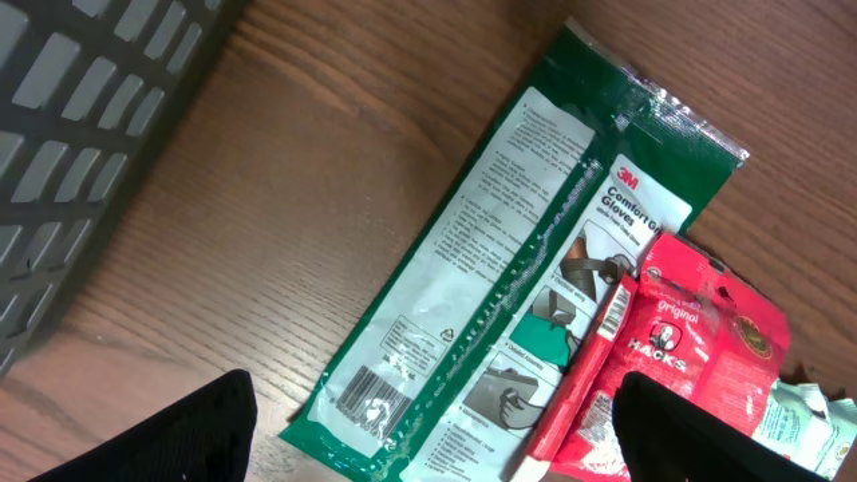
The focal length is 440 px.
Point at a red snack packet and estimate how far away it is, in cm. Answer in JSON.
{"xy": [703, 336], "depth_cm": 24.8}
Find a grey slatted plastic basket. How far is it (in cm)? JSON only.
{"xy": [105, 59], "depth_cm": 16.0}
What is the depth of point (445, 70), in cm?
27.1
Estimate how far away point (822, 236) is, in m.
0.294
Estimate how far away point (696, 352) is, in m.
0.247
